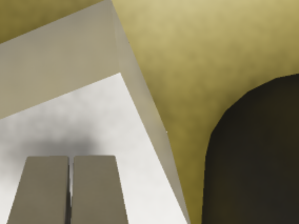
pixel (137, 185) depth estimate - 110 mm
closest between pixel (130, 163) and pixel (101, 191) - Pixel (101, 191)
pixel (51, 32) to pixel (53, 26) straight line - 5 mm
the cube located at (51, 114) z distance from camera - 99 mm
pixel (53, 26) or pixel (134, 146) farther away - Pixel (53, 26)
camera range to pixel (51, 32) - 133 mm
